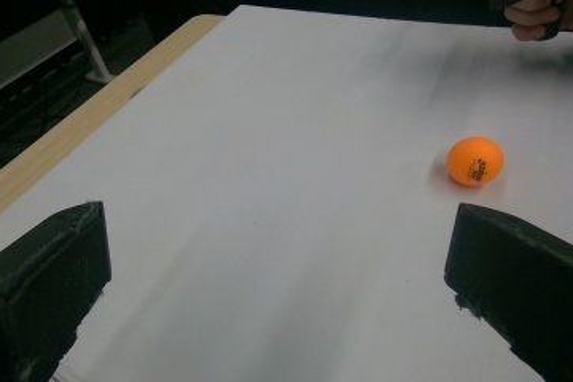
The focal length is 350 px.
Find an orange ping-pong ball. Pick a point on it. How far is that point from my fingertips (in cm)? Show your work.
Where the fingertips would meet: pixel (278, 211), depth ~ 11.2 cm
Orange ping-pong ball: pixel (475, 163), depth ~ 26.8 cm
Forward = object depth - fingertip depth = 26.8 - 11.2 = 15.6 cm
Right of the fingertips ~ 16.9 cm
Down from the fingertips ~ -2.8 cm
Distance = sqrt(forward**2 + right**2 + down**2) = sqrt(15.6**2 + 16.9**2 + (-2.8)**2) = 23.2 cm
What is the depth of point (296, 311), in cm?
24.2
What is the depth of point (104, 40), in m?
2.12
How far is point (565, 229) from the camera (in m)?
0.25
